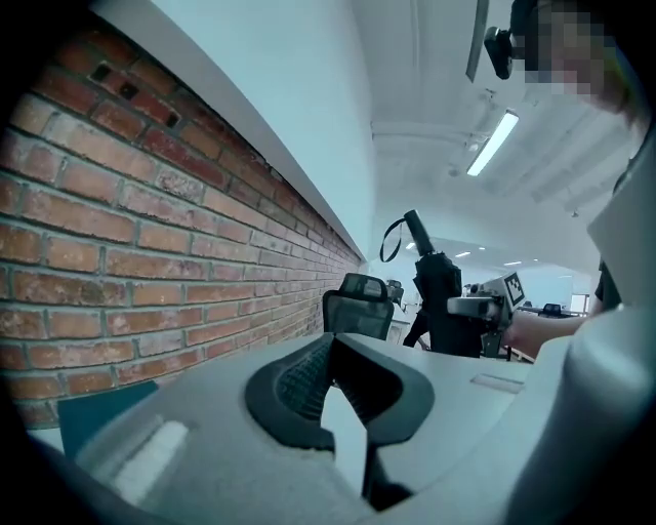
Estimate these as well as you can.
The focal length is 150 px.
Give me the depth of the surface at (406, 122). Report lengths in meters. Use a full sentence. The camera sees the surface at (406, 122) at a depth of 1.250 meters.
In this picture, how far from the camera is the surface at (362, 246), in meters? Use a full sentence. In this image, the depth of the surface at (362, 246) is roughly 1.969 meters.
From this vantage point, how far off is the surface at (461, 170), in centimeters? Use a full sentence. The range from the camera to the surface at (461, 170) is 181.5 centimeters.
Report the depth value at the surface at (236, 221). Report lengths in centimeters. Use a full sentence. From the viewpoint of this photo, the surface at (236, 221) is 40.2 centimeters away.
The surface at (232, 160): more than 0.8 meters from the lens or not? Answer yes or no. no
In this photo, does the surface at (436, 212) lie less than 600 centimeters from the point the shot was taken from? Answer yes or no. yes
